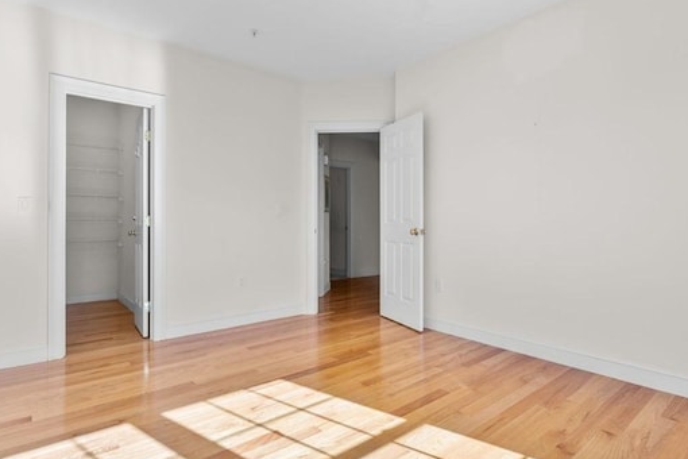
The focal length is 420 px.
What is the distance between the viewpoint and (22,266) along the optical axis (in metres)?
3.15

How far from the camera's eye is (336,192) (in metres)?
7.88

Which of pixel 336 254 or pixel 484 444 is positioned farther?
pixel 336 254

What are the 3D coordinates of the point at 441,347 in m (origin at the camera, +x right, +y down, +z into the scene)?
(0.80, 0.96, 3.37)

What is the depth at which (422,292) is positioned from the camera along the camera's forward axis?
3.90m

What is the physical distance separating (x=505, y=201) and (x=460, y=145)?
2.28 feet

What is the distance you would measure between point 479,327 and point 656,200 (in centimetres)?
166

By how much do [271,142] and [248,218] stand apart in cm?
84

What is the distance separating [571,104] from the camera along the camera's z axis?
283 cm

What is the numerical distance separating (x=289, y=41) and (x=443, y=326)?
2.89 metres

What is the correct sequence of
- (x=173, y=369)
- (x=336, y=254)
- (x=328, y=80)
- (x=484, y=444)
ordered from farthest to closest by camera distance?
(x=336, y=254)
(x=328, y=80)
(x=173, y=369)
(x=484, y=444)

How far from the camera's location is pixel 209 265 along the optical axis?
13.3ft

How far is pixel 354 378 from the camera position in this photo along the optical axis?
9.02 feet

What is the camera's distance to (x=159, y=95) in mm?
3738

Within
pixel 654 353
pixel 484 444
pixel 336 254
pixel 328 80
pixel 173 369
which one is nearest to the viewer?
pixel 484 444

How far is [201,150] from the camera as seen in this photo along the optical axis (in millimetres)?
3982

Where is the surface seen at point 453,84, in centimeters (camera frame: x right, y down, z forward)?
(100, -132, 369)

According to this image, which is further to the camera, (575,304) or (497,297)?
(497,297)

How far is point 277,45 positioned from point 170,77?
988 millimetres

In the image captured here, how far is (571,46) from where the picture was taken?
2.82 meters

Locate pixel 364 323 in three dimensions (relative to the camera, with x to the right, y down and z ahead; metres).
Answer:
(0.22, 0.94, 4.22)

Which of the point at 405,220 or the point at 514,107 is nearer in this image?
the point at 514,107

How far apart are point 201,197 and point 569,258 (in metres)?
3.18
